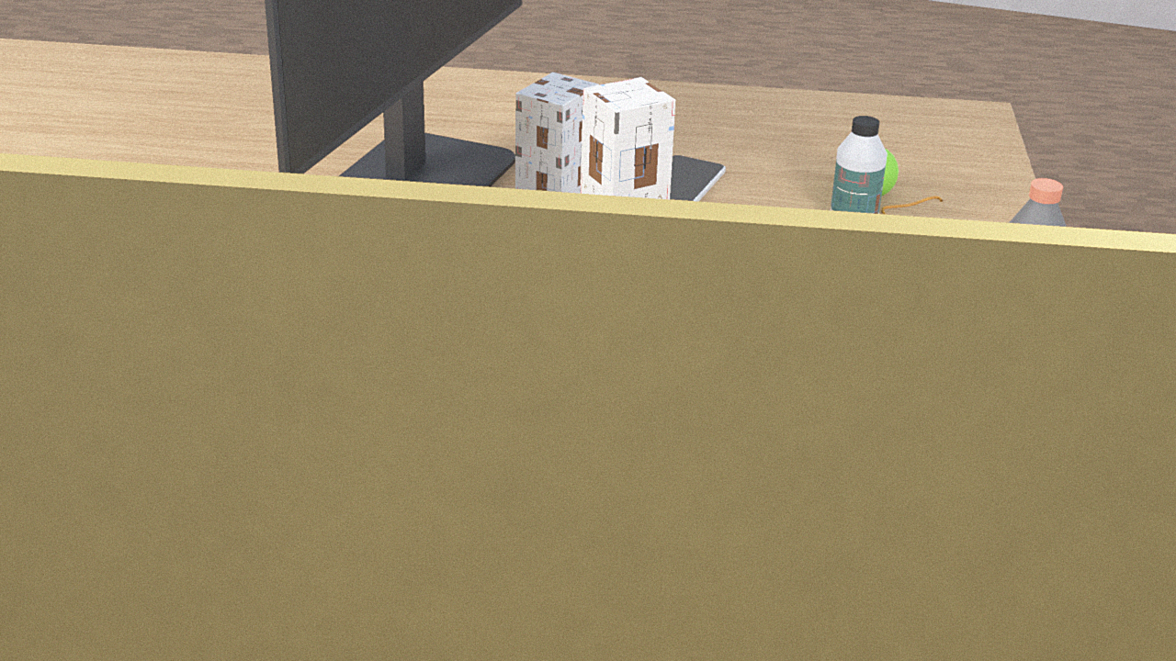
The box at [549, 134] has a depth from the camera of 176 centimetres.
Looking through the camera, the monitor at [372, 76] is about 168 centimetres away.
Relative to the camera, the bottle at [860, 169] sits at a depth of 174 centimetres.
A straight line from the bottle at [860, 169] to the monitor at [372, 76] would be 55 centimetres long.
The spot at [860, 118] sits 175 centimetres from the camera.
The estimated distance from the spot at [1102, 44] to the box at [549, 134] is 282 centimetres.
Between the spot at [57, 460] and the spot at [852, 178], the distance is 107 centimetres.
